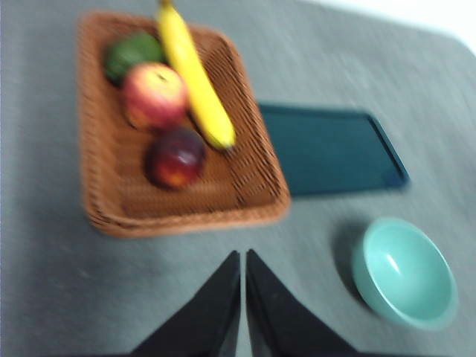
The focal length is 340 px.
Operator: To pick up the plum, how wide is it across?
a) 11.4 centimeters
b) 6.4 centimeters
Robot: b) 6.4 centimeters
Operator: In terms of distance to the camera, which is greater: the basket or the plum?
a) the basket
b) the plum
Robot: b) the plum
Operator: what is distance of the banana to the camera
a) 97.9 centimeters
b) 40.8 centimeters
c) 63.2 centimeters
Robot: b) 40.8 centimeters
